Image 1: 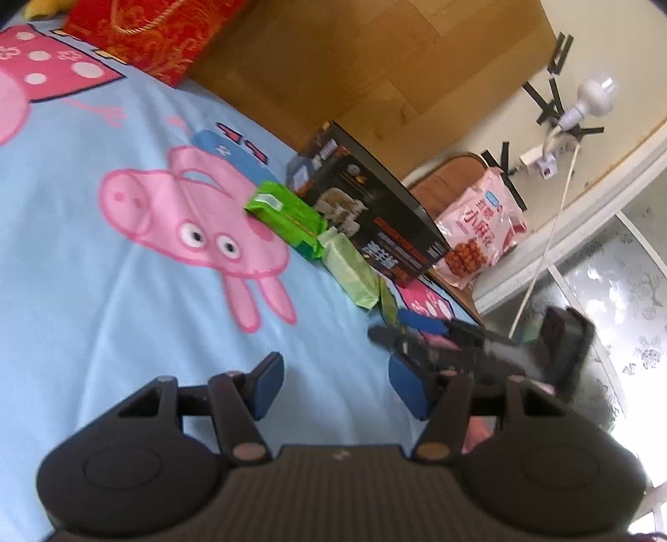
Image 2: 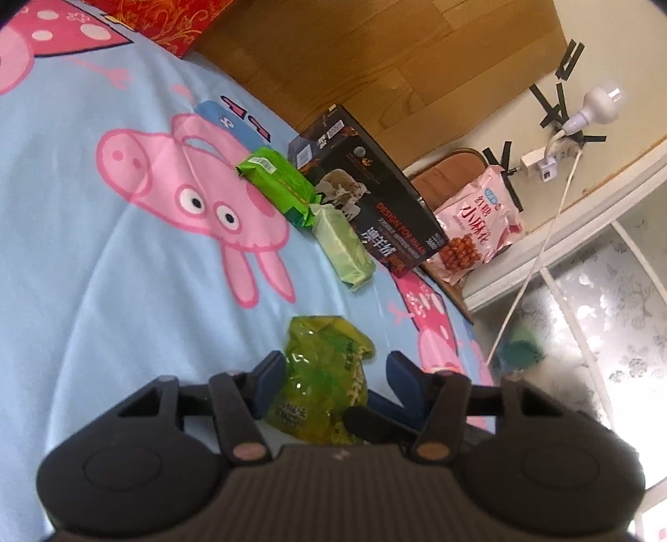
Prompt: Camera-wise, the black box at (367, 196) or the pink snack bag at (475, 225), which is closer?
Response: the black box

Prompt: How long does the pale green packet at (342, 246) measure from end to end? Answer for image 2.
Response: 3.0 inches

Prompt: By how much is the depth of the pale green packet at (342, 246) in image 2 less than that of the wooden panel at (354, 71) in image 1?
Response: 5.1 inches

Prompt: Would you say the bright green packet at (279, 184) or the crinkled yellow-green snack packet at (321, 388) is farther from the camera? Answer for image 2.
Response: the bright green packet

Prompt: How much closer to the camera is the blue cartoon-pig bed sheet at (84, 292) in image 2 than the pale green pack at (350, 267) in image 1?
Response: 7.0 inches

